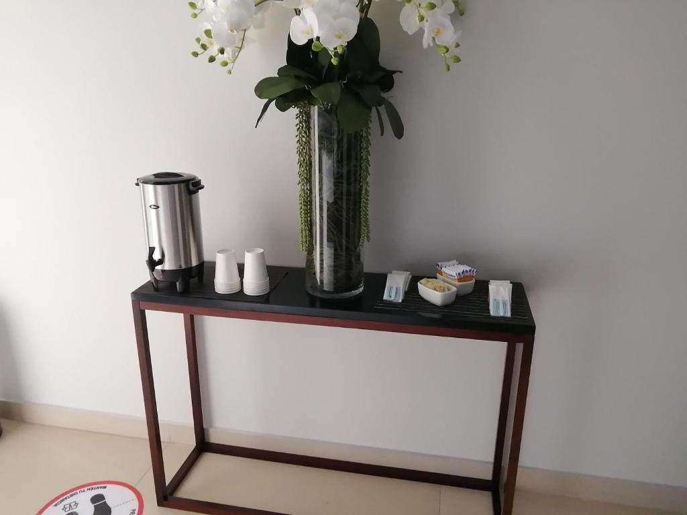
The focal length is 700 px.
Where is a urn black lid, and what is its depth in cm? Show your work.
Location: (166, 178)
Opposite edges: (136, 180), (197, 177)
Size in the image = √((197 − 136)² + (180 − 177)²) = 61 px
True size ≈ 18.3 cm
Distance = focal length × true size / size in the image = 700 × 18.3 / 61 = 210.0 cm
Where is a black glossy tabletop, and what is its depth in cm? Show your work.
Location: (353, 308)
Opposite edges: (134, 291), (530, 313)
Size in the image = √((530 − 134)² + (313 − 291)²) = 397 px
True size ≈ 115.9 cm
Distance = focal length × true size / size in the image = 700 × 115.9 / 397 = 204.4 cm
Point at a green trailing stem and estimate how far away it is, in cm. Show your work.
Location: (304, 173)
Opposite edges: (303, 103), (306, 251)
Size in the image = √((306 − 303)² + (251 − 103)²) = 148 px
True size ≈ 42.7 cm
Distance = focal length × true size / size in the image = 700 × 42.7 / 148 = 202.0 cm
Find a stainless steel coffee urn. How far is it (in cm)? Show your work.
Location: (172, 228)
Opposite edges: (168, 172), (180, 292)
Size in the image = √((180 − 168)² + (292 − 172)²) = 121 px
True size ≈ 36.3 cm
Distance = focal length × true size / size in the image = 700 × 36.3 / 121 = 210.0 cm
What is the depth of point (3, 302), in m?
2.733
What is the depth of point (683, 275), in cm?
217.0
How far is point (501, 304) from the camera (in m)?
2.001
